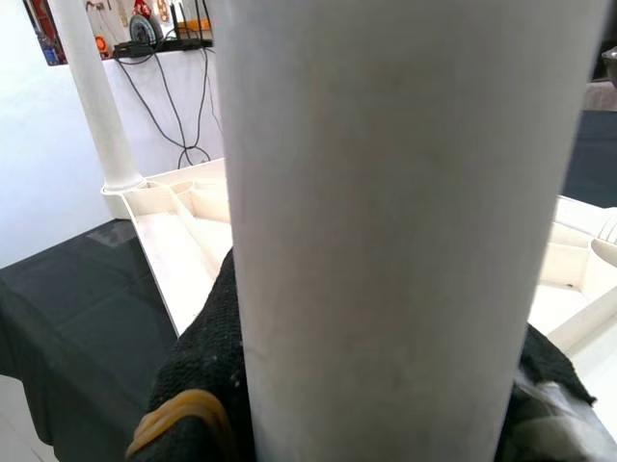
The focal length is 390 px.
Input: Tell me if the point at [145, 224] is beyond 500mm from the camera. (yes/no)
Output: No
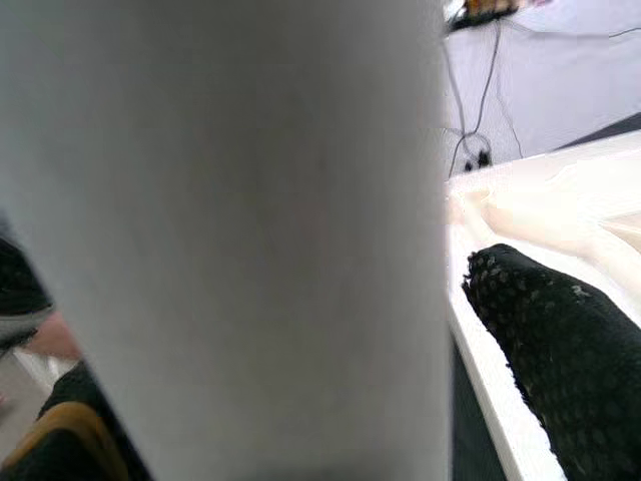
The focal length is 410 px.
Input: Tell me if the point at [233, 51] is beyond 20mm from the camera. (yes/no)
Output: Yes
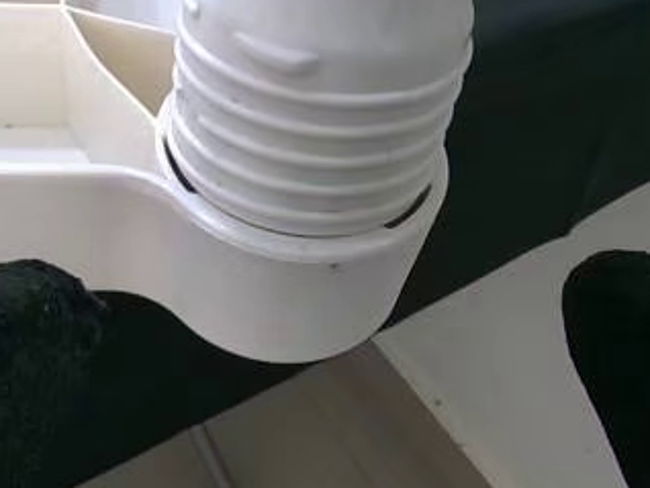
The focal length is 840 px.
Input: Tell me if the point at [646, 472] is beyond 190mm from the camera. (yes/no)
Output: No
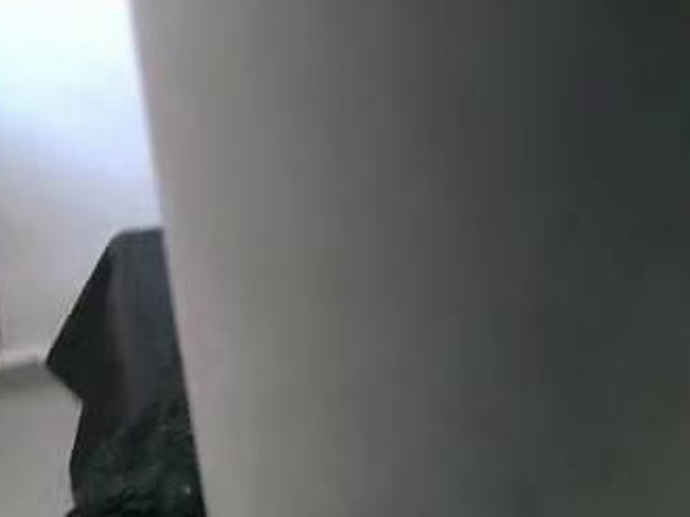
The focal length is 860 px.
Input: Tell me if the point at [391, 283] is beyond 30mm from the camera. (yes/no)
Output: Yes
